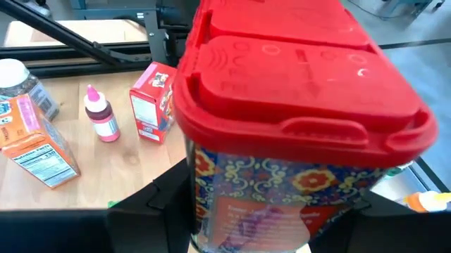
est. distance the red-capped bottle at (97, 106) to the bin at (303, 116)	34.6 centimetres
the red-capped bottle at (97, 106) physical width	3.4 centimetres
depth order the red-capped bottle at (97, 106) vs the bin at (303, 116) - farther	the red-capped bottle
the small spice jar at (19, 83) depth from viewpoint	31.5 centimetres
